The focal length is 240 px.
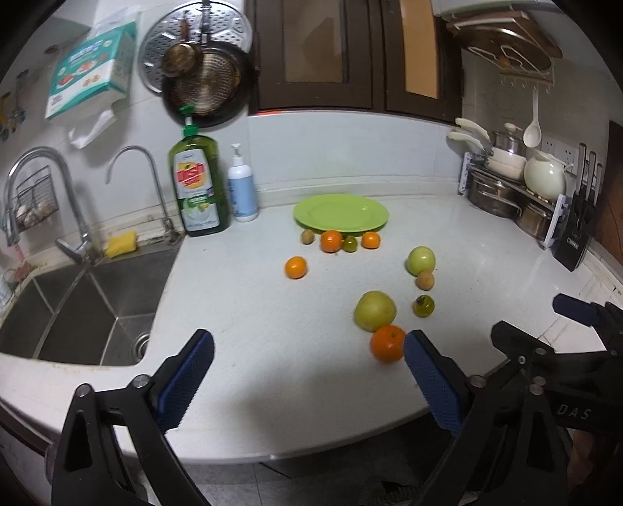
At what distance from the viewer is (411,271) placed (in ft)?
1.218

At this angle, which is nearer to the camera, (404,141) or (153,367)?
(153,367)

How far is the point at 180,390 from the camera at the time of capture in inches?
2.81

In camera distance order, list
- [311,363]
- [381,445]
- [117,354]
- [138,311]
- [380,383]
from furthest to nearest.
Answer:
1. [381,445]
2. [138,311]
3. [117,354]
4. [311,363]
5. [380,383]

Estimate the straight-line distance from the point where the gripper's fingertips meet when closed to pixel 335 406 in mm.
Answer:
136

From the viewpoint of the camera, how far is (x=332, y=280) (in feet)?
1.229

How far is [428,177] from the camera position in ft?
2.334

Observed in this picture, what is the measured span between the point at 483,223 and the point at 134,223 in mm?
1010

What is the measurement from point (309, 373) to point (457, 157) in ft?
2.835

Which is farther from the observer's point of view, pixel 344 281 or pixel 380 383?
pixel 344 281

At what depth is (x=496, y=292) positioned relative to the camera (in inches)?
12.80

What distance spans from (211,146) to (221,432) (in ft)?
1.636

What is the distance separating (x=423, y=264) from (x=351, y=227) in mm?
190

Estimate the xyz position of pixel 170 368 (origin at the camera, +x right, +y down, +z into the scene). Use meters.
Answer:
(-0.053, 0.039, 0.074)

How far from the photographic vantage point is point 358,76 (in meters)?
0.538

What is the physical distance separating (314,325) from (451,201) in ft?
2.209

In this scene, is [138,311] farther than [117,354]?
Yes

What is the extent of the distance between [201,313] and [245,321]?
0.236 feet

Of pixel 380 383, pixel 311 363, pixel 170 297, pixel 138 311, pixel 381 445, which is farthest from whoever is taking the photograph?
pixel 381 445

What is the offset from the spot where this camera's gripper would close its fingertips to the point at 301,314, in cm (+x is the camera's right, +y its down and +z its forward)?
(-1.0, 3.2, 18.7)

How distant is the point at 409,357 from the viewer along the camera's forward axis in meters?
0.102

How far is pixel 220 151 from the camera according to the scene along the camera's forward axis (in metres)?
0.534

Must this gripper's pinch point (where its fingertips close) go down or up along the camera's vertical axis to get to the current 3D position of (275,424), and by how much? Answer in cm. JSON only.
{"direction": "down", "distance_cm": 12.1}

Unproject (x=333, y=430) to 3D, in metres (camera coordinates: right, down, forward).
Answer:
(0.024, 0.158, 0.188)

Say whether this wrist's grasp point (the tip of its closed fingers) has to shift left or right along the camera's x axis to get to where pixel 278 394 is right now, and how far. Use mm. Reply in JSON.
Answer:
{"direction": "left", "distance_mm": 31}

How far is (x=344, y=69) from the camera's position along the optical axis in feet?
1.754

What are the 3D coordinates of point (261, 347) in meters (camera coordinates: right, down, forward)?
(-0.058, 0.100, 0.274)
